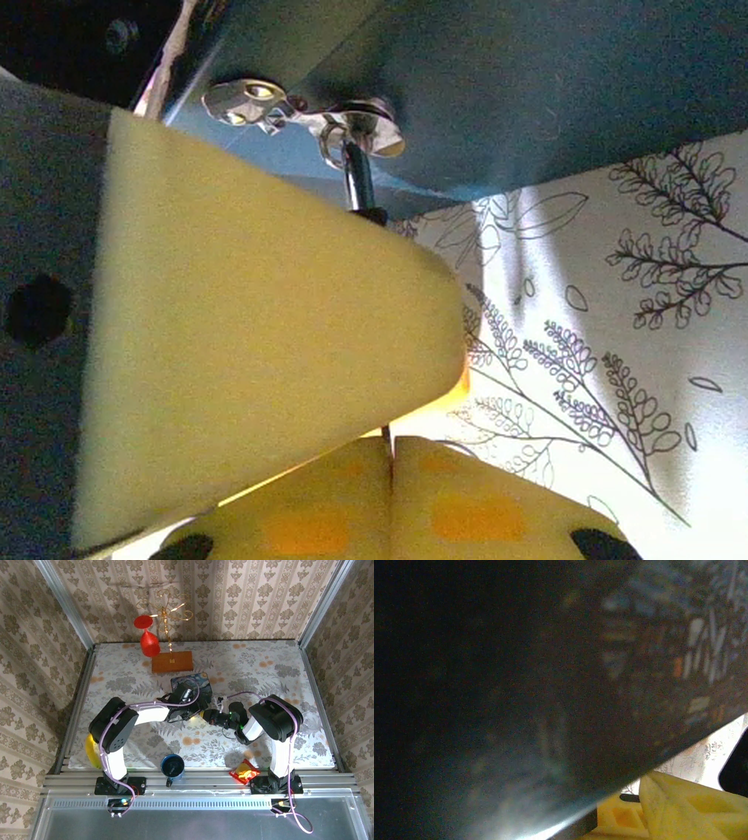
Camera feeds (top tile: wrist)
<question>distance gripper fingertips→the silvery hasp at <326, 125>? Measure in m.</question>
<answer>0.06 m</answer>
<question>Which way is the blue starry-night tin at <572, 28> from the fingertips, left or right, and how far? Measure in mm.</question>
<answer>right by 22 mm</answer>
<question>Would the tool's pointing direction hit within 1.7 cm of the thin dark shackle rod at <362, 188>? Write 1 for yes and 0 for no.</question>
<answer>0</answer>
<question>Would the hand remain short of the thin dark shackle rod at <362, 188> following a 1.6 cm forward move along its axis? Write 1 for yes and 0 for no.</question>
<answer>1</answer>
